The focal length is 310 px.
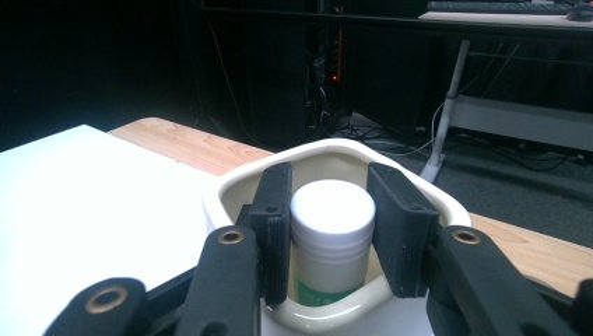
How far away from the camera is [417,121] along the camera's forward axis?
61.41 inches

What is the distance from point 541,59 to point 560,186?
0.61 metres

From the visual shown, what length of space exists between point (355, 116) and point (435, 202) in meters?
2.13

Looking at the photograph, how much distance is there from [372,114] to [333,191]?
6.054ft

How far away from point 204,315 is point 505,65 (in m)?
1.85

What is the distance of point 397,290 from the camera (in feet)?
0.25

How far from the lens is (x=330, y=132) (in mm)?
1929

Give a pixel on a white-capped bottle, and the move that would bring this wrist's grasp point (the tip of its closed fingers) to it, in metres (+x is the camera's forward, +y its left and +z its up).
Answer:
(332, 210), offset (-0.025, -0.001, -0.006)

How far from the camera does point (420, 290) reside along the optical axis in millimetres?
77

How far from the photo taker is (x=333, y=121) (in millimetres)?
1980

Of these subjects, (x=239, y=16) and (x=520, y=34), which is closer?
(x=520, y=34)

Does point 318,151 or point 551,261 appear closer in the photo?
point 318,151

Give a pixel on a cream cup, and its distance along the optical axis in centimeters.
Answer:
(231, 189), 12.4 centimeters

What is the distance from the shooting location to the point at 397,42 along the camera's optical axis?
150.8 cm

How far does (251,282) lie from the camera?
5.4 cm

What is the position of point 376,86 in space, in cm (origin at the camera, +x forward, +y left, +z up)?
(174.3, -46.2, 46.8)

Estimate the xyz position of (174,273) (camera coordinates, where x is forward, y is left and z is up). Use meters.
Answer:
(0.216, 0.087, -0.076)

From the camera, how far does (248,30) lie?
1.25 metres

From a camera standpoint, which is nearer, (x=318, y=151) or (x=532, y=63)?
(x=318, y=151)
